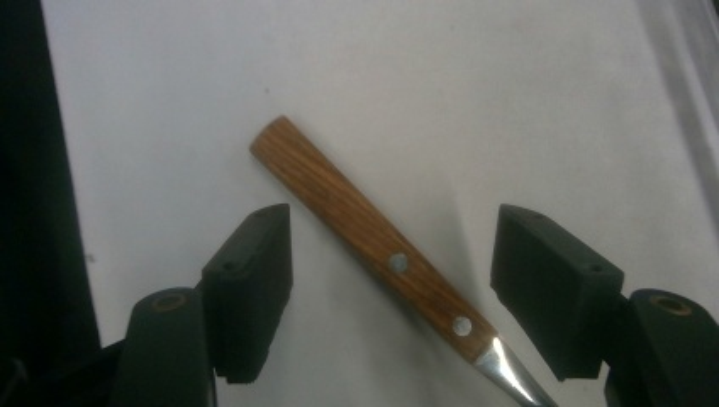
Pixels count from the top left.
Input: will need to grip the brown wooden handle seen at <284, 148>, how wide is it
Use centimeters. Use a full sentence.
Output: Side to side, the width of the brown wooden handle seen at <284, 148> is about 1.4 cm.
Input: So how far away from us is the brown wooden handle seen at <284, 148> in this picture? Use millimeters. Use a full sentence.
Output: The brown wooden handle seen at <284, 148> appears at a camera distance of 126 mm.
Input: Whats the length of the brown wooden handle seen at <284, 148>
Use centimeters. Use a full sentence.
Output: The estimate for the length of the brown wooden handle seen at <284, 148> is 10.3 cm.
